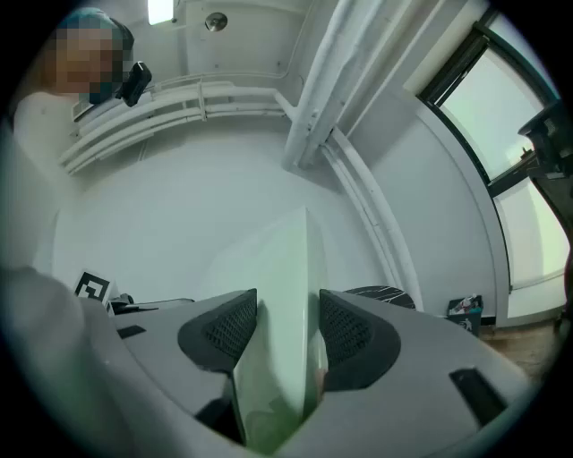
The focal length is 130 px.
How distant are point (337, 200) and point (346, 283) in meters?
0.801

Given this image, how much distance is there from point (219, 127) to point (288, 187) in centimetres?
118.6

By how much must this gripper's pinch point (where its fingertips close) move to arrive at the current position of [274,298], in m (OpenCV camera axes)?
(-0.004, 0.012, 0.008)

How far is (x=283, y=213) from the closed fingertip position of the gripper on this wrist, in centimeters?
103.6

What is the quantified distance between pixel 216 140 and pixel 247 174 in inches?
24.73

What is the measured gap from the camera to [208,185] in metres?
1.047

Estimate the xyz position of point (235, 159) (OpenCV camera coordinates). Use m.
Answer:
(-0.508, -0.662, 1.204)

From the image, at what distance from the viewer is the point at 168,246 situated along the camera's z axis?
80.9 centimetres

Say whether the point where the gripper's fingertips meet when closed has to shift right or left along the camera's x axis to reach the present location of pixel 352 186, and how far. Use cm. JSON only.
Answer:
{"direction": "right", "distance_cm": 53.0}

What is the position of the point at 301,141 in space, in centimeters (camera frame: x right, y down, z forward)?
(12.1, -71.0, 101.5)

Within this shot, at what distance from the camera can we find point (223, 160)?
1171mm

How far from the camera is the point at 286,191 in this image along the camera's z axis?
1.210 meters

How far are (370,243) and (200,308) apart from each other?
4.692ft

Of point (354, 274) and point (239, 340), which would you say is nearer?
point (239, 340)

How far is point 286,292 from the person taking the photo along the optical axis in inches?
4.40

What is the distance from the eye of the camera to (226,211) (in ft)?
3.321

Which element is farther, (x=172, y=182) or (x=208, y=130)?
(x=208, y=130)

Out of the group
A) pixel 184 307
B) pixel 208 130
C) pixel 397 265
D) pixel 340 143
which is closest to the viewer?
pixel 184 307

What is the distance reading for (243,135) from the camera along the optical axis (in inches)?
53.23

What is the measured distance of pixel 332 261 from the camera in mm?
1089

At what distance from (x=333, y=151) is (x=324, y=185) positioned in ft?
1.245

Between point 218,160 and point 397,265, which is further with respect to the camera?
point 218,160

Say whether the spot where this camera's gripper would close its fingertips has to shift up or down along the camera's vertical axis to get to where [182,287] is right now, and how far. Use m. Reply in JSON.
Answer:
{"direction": "down", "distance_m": 0.366}

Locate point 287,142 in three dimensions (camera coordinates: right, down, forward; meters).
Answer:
(0.010, -0.724, 1.052)

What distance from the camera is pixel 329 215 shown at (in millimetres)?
1242

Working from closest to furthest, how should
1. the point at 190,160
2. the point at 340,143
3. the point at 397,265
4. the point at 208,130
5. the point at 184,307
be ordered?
the point at 184,307 < the point at 397,265 < the point at 340,143 < the point at 190,160 < the point at 208,130

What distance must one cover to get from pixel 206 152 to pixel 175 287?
1258 millimetres
